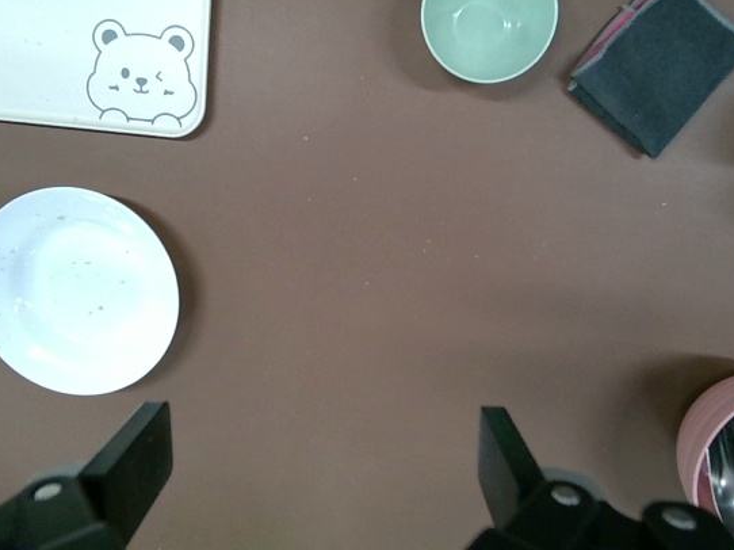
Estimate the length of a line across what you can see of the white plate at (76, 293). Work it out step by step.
Physical size ≈ 22.4 cm
Edges: (73, 188), (73, 393)
Size in pixels = 393 − 188 = 205 px
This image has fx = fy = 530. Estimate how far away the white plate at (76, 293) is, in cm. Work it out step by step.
Depth = focal length × physical size / size in pixels = 530 × 22.4 / 205 = 57.9 cm
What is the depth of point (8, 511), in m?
0.099
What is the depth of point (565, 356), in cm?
56.3
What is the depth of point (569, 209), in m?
0.538
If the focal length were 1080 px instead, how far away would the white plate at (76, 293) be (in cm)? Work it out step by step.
Depth = focal length × physical size / size in pixels = 1080 × 22.4 / 205 = 118.0 cm
